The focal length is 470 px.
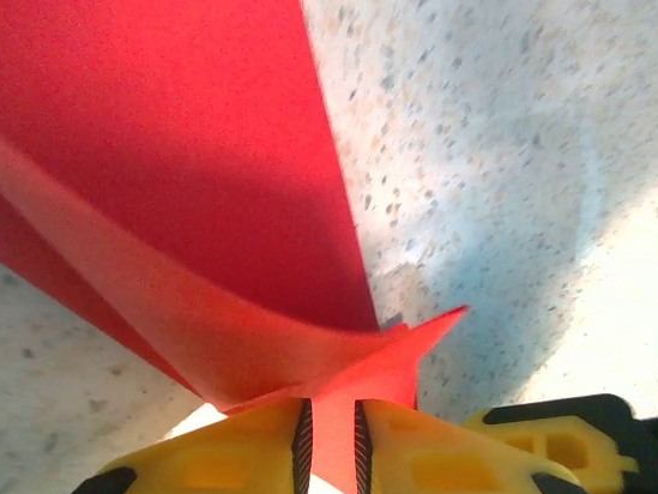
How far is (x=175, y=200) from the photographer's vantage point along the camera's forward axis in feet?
0.281

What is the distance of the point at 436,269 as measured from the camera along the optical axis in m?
0.139

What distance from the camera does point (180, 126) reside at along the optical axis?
0.277 ft

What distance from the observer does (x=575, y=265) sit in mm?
192

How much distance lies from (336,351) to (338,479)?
40 millimetres

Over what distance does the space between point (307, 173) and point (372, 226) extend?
0.026 meters

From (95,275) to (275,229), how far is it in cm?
3.6

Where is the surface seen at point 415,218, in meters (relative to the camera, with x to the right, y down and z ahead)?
(0.024, -0.008, 0.130)

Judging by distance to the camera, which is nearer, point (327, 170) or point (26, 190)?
point (26, 190)

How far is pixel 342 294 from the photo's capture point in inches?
4.52

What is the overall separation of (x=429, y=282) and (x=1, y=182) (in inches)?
4.17

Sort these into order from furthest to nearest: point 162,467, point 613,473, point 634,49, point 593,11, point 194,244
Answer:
point 634,49
point 593,11
point 613,473
point 194,244
point 162,467

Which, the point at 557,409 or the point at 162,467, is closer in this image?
the point at 162,467

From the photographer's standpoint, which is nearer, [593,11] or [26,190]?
[26,190]

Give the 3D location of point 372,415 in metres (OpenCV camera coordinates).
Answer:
(0.007, 0.029, 0.080)

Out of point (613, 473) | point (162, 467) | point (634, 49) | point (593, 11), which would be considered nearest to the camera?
point (162, 467)

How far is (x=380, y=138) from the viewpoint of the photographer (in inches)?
4.62

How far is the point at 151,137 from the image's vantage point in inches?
3.21

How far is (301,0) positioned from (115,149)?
5.1 cm

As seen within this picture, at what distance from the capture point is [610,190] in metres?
0.202

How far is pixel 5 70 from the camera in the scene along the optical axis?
0.068 m

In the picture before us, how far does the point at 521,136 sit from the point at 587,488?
4.12 inches

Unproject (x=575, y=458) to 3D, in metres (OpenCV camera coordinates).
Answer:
(0.064, 0.055, 0.120)
